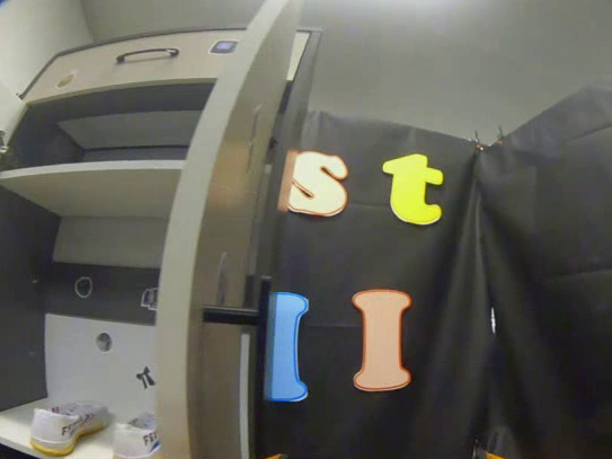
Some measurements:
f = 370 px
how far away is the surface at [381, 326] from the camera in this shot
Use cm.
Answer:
About 94.5 cm
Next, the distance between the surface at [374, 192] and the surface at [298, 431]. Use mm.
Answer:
About 827 mm
